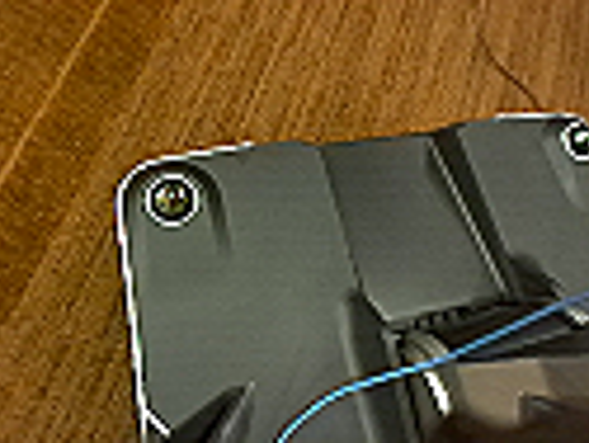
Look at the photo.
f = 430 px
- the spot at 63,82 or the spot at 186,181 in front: the spot at 186,181
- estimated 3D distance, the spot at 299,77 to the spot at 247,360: 586 mm
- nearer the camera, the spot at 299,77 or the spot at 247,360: the spot at 247,360
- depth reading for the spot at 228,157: 476 mm
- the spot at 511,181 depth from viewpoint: 523 mm
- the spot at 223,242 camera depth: 443 mm
